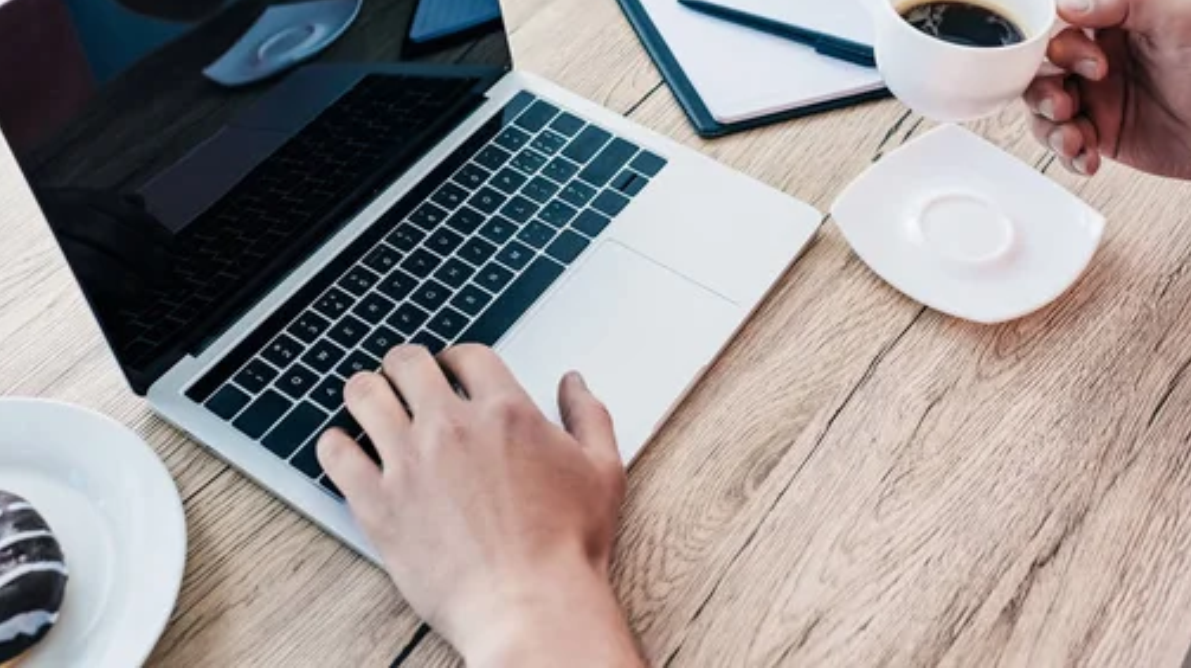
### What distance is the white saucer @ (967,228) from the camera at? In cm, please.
Looks like 95.0 centimeters.

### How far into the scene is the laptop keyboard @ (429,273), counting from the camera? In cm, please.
That's 93.1 centimeters.

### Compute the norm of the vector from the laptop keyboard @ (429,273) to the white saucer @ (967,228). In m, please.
Close to 0.266 meters.

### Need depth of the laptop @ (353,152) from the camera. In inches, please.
Maybe 37.6 inches.

